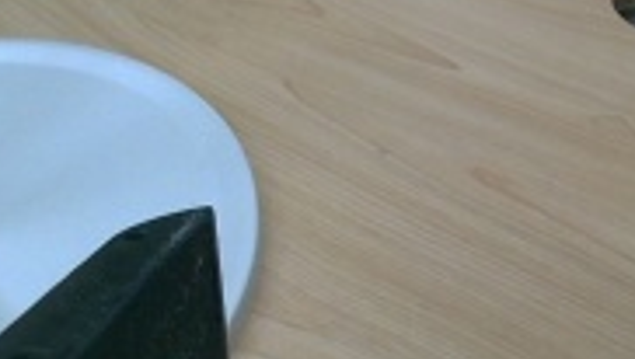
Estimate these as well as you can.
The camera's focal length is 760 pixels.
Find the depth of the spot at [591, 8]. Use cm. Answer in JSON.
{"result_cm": 36.4}
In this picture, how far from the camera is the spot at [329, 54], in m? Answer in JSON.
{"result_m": 0.344}
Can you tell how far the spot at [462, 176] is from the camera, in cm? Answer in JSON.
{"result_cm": 28.9}
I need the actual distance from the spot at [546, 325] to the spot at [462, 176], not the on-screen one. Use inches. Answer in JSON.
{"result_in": 2.8}
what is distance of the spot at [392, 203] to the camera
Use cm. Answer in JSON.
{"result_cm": 28.1}
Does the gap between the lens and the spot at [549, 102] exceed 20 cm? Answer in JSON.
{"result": true}
